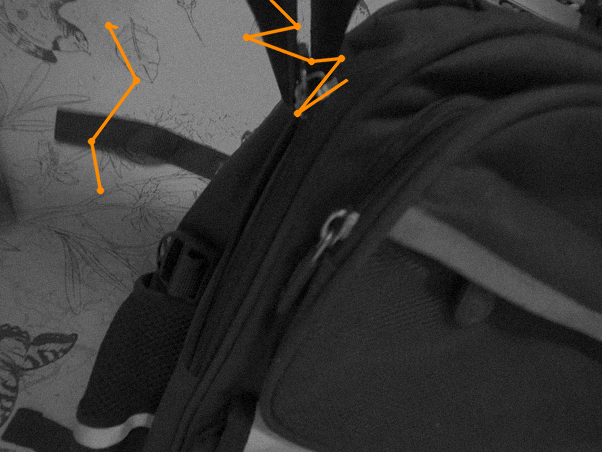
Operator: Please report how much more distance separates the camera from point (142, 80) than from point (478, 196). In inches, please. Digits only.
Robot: 5.9
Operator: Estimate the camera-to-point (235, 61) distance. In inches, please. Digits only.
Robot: 8.8
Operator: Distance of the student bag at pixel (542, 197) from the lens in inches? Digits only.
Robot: 2.7
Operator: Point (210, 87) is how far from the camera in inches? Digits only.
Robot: 8.7
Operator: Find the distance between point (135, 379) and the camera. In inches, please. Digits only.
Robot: 5.5
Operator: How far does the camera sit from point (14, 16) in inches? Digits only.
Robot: 8.1
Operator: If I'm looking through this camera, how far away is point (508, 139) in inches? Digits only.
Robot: 2.5
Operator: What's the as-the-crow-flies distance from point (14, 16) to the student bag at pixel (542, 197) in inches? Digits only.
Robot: 13.8
